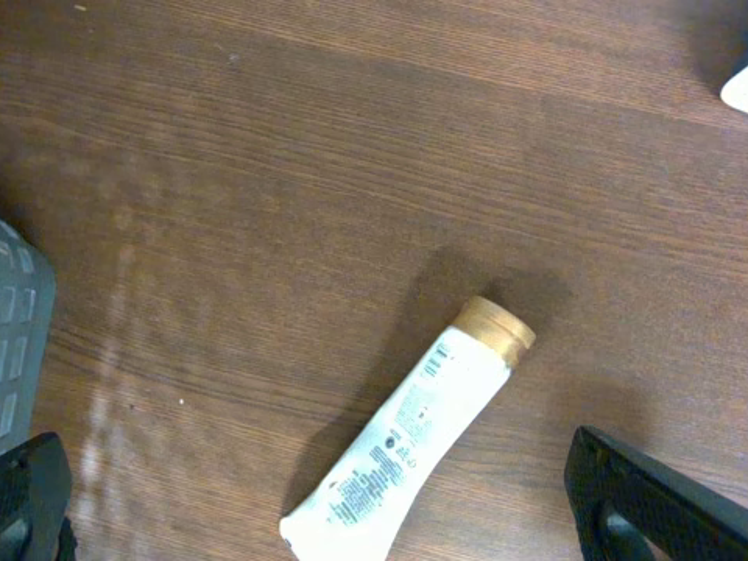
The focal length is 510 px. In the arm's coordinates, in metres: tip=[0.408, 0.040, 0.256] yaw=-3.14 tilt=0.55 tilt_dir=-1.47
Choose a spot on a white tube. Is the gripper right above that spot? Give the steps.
White tube: at (342, 527)
Going straight down, the gripper lands at: (341, 364)
Offset right in the image ≈ 0.002 m
Offset up in the image ≈ -0.098 m
Image right, in the arm's axes = (cos(yaw), sin(yaw)) = (cos(-3.14), sin(-3.14)) = (-1.000, -0.002)
Image up, in the arm's axes = (-sin(yaw), cos(yaw)) = (0.002, -1.000)
Move = offset right × image right + offset up × image up = 0.002 × (-1.000, -0.002) + (-0.098) × (0.002, -1.000) = (-0.002, 0.098) m
Target = tip + move = (0.408, 0.040) + (-0.002, 0.098) = (0.406, 0.138) m
Length of the move = √((-0.002)² + 0.098²) = 0.098 m
Lined up (within 0.02 m)? 0.098 ≥ 0.02, so no
